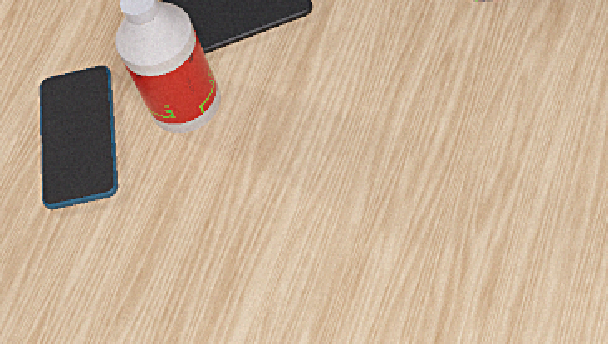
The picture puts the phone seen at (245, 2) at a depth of 47.8 inches.
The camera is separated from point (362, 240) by 42.2 inches.
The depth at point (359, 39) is 46.4 inches.
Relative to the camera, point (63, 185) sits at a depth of 45.1 inches.
